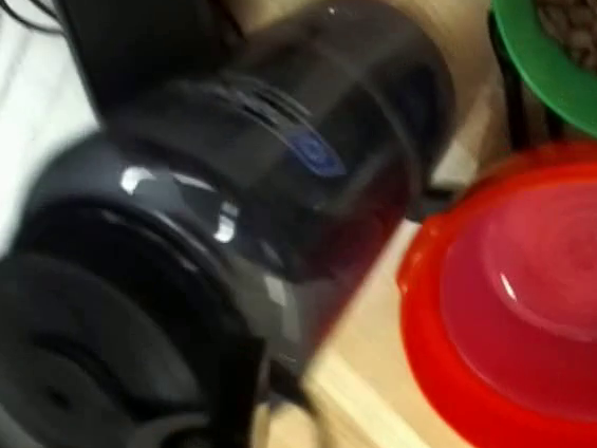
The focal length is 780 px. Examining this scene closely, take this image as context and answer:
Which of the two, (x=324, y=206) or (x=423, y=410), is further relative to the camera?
(x=423, y=410)

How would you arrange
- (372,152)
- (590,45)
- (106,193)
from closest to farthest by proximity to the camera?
1. (106,193)
2. (372,152)
3. (590,45)

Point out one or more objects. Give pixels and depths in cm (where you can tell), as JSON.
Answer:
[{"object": "red bowl", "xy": [592, 368], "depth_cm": 33.6}, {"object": "dark see-through water bottle", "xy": [232, 167]}]

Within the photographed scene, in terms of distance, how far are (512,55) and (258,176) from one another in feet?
0.351

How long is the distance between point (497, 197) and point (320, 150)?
2.94 inches

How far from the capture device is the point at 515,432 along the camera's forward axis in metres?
0.316

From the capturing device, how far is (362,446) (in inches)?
17.34

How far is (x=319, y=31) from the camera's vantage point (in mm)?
278

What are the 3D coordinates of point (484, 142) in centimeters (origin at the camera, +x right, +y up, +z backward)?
(8.1, 3.5, -33.5)

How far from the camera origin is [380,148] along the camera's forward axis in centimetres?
24.8

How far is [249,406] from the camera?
0.412 feet

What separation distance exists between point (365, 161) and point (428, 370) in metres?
0.114

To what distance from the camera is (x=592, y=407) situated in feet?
1.059

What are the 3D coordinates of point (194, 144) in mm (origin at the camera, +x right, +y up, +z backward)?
(-25, 19, -196)

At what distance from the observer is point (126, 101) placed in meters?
0.286

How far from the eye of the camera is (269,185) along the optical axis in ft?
0.650

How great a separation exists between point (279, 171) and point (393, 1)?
14.7 centimetres

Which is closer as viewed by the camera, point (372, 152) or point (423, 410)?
point (372, 152)
